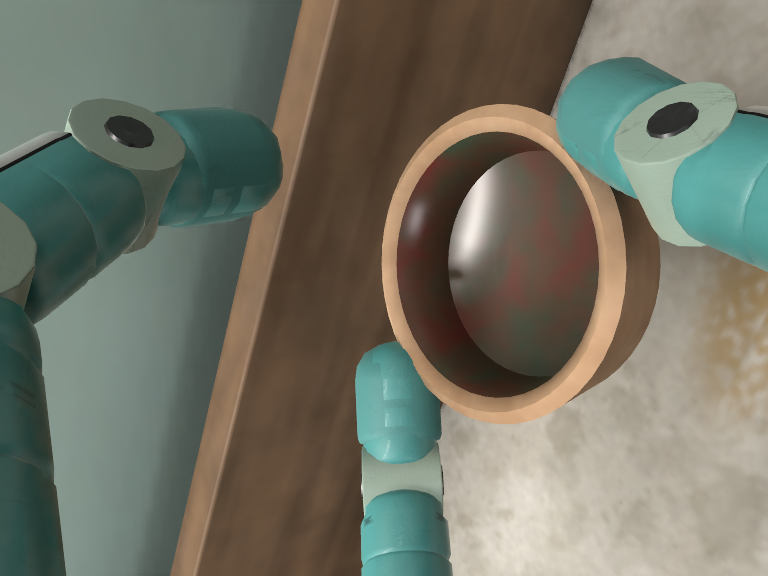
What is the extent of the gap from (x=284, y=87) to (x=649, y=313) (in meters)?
0.107

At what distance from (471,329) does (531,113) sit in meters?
0.052

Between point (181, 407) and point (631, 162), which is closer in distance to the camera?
point (631, 162)

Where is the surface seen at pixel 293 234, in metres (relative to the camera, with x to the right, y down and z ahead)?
(-0.024, -0.014, 0.192)

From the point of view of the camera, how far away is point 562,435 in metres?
0.232

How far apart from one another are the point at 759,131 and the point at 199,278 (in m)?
0.183

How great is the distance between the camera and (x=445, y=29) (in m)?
0.190

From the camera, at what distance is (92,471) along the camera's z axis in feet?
0.809

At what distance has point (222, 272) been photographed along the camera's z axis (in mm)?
240

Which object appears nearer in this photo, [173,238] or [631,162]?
[631,162]

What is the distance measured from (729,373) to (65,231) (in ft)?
0.551

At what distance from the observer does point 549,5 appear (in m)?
0.208

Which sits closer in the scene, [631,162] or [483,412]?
[631,162]

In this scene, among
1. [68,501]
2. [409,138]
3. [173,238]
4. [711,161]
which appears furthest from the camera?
[68,501]

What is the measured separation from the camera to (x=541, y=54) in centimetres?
21.6

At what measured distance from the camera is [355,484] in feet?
0.861

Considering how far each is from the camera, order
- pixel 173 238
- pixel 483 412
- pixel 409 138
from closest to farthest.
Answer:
pixel 483 412
pixel 409 138
pixel 173 238

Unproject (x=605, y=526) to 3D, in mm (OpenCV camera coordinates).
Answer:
(67, 72, 221)

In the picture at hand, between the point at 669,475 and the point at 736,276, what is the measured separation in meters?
0.059

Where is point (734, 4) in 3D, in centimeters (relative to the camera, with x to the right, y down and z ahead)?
(9.0, -7.3, 18.8)

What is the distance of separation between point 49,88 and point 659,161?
15.3 cm

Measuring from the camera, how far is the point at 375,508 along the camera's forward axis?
0.144 meters

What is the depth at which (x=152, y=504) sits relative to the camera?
27.0 cm
